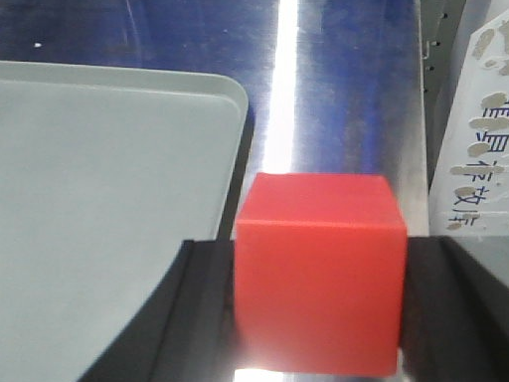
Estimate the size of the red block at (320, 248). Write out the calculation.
True span ≈ 4.3 cm
Edges: (315, 372), (324, 175)
Span in pixels = √((324 − 315)² + (372 − 175)²) = 197 px
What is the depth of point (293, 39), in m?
0.451
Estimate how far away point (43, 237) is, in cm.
32.5
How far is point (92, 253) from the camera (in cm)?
31.8
